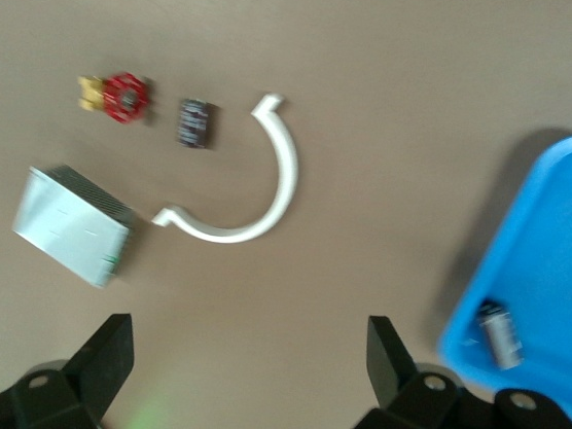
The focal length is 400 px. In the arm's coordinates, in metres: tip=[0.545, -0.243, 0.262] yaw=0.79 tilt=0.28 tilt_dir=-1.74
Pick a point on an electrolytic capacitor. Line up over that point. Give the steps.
Electrolytic capacitor: at (500, 332)
Going straight down, the gripper lands at: (324, 183)
Offset right in the image: about 0.175 m
Offset up in the image: about -0.133 m
Image right, in the arm's axes = (cos(yaw), sin(yaw)) = (cos(0.79), sin(0.79)) = (0.704, 0.710)
Image up, in the arm's axes = (-sin(yaw), cos(yaw)) = (-0.710, 0.704)
Move = offset right * image right + offset up * image up = 0.175 * (0.704, 0.710) + (-0.133) * (-0.710, 0.704) = (0.218, 0.031) m
Target = tip + move = (0.545, -0.243) + (0.218, 0.031) = (0.763, -0.212) m
Length of the move = sqrt(0.218^2 + 0.031^2) = 0.220 m
Lined up already (within 0.02 m)? 0.220 >= 0.02, so no
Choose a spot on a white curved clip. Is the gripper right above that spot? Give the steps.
White curved clip: at (281, 202)
Going straight down, the gripper lands at: (324, 183)
Offset right in the image: about -0.040 m
Offset up in the image: about -0.016 m
Image right, in the arm's axes = (cos(yaw), sin(yaw)) = (cos(0.79), sin(0.79)) = (0.704, 0.710)
Image up, in the arm's axes = (-sin(yaw), cos(yaw)) = (-0.710, 0.704)
Move = offset right * image right + offset up * image up = -0.040 * (0.704, 0.710) + (-0.016) * (-0.710, 0.704) = (-0.017, -0.040) m
Target = tip + move = (0.545, -0.243) + (-0.017, -0.040) = (0.528, -0.283) m
Length of the move = sqrt((-0.017)^2 + (-0.040)^2) = 0.043 m
Lined up (within 0.02 m)? 0.043 >= 0.02, so no
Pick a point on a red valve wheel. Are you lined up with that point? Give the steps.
Red valve wheel: at (124, 96)
Going straight down, the gripper lands at: (324, 183)
Offset right in the image: about -0.202 m
Offset up in the image: about 0.091 m
Image right, in the arm's axes = (cos(yaw), sin(yaw)) = (cos(0.79), sin(0.79)) = (0.704, 0.710)
Image up, in the arm's axes = (-sin(yaw), cos(yaw)) = (-0.710, 0.704)
Move = offset right * image right + offset up * image up = -0.202 * (0.704, 0.710) + 0.091 * (-0.710, 0.704) = (-0.207, -0.079) m
Target = tip + move = (0.545, -0.243) + (-0.207, -0.079) = (0.338, -0.322) m
Length of the move = sqrt((-0.207)^2 + (-0.079)^2) = 0.222 m
Lined up (within 0.02 m)? 0.222 >= 0.02, so no
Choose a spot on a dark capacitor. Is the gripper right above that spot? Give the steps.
Dark capacitor: at (197, 122)
Going straight down, the gripper lands at: (324, 183)
Offset right in the image: about -0.127 m
Offset up in the image: about 0.064 m
Image right, in the arm's axes = (cos(yaw), sin(yaw)) = (cos(0.79), sin(0.79)) = (0.704, 0.710)
Image up, in the arm's axes = (-sin(yaw), cos(yaw)) = (-0.710, 0.704)
Move = offset right * image right + offset up * image up = -0.127 * (0.704, 0.710) + 0.064 * (-0.710, 0.704) = (-0.135, -0.045) m
Target = tip + move = (0.545, -0.243) + (-0.135, -0.045) = (0.410, -0.288) m
Length of the move = sqrt((-0.135)^2 + (-0.045)^2) = 0.142 m
Lined up (within 0.02 m)? 0.142 >= 0.02, so no
